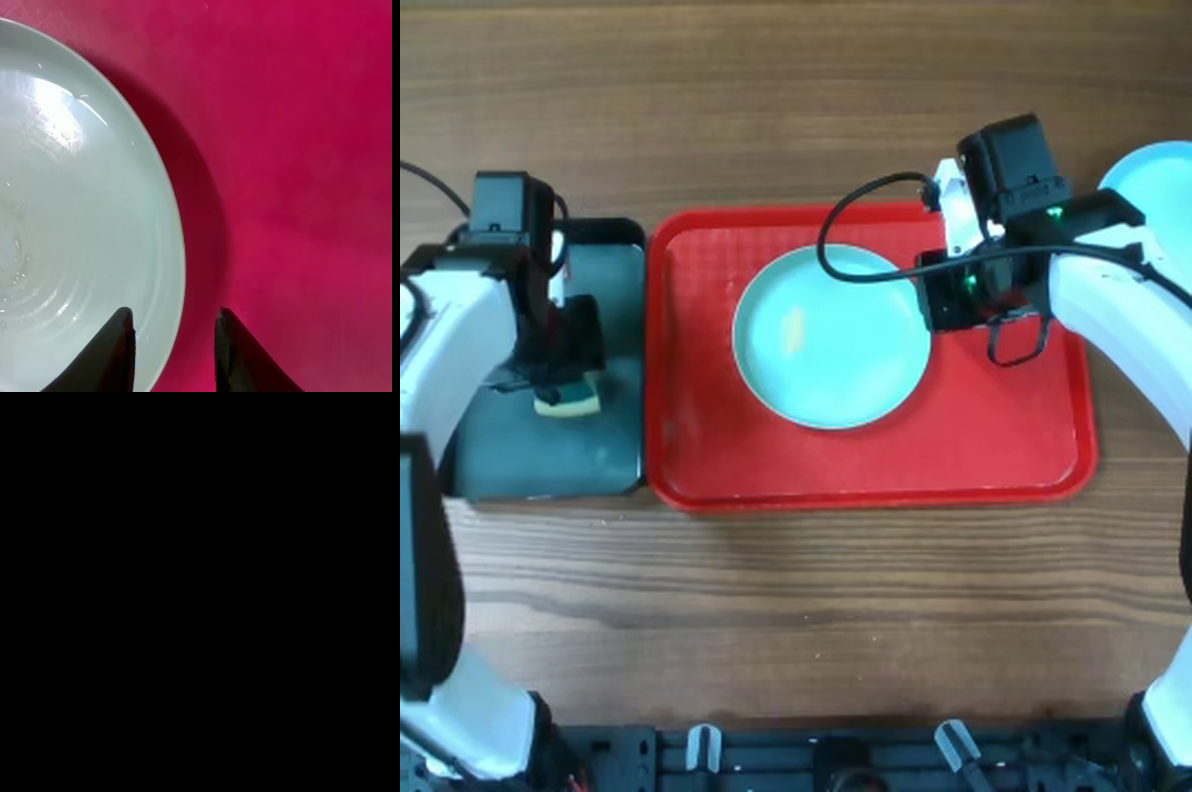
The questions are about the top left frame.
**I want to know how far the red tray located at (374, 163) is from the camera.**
From where the picture was taken, the red tray located at (374, 163) is about 0.130 metres away.

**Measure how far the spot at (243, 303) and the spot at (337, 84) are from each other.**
The Euclidean distance from the spot at (243, 303) to the spot at (337, 84) measures 0.090 metres.

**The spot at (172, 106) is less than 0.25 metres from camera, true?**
Yes

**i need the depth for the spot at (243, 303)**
The spot at (243, 303) sits 0.144 metres from the camera.

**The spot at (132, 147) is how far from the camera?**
The photo places the spot at (132, 147) at a depth of 0.137 metres.

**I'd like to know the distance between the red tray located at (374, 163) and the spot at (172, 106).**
The estimated distance from the spot at (172, 106) to the red tray located at (374, 163) is 0.077 metres.

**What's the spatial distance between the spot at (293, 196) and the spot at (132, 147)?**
Between the spot at (293, 196) and the spot at (132, 147), the distance is 0.064 metres.

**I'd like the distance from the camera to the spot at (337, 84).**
From where the picture was taken, the spot at (337, 84) is about 0.129 metres away.

